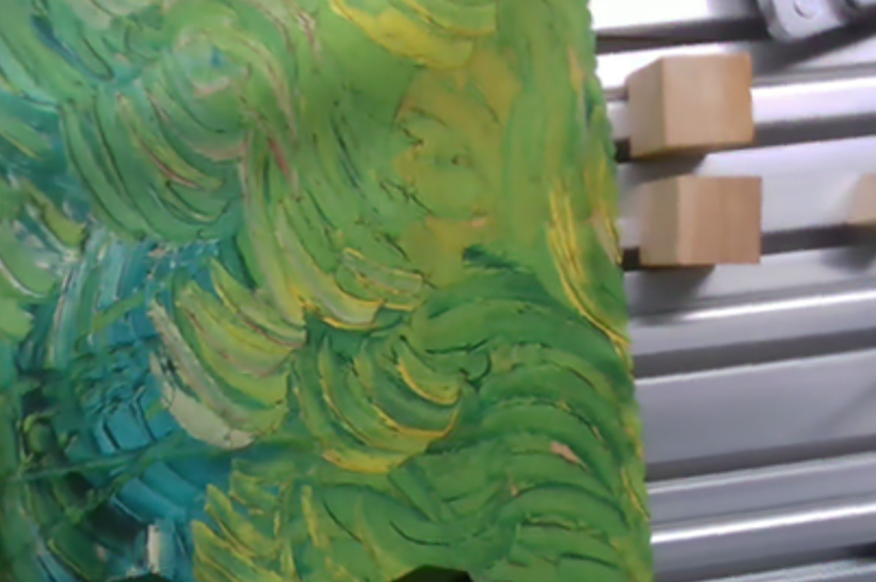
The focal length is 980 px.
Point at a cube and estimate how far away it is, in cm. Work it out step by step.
Position in the image: (698, 209)
Edges: (699, 176), (699, 266)
Size in pixels = 266 - 176 = 90 px
Physical size ≈ 3.0 cm
Distance from the camera = focal length * physical size / size in pixels = 980 * 3.0 / 90 = 32.7 cm
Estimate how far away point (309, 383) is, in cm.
34.9
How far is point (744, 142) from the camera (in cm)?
33.2
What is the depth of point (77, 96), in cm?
33.9
